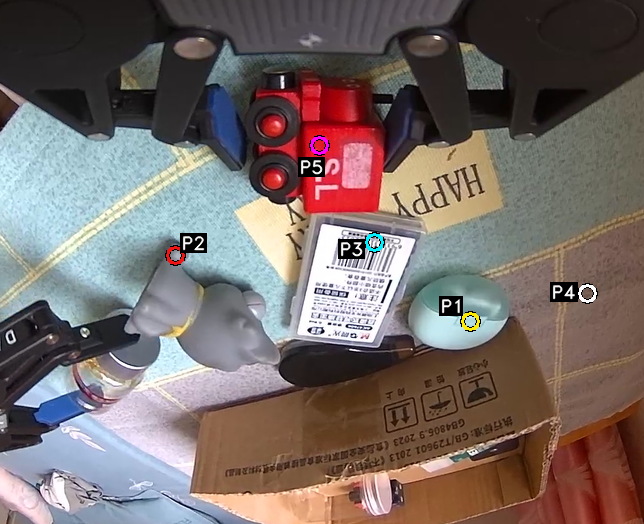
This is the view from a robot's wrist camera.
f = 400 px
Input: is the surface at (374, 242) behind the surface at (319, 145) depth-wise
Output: yes
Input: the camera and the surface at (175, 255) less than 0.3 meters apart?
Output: yes
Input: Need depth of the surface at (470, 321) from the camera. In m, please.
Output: 0.202 meters
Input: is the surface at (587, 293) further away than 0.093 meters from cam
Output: yes
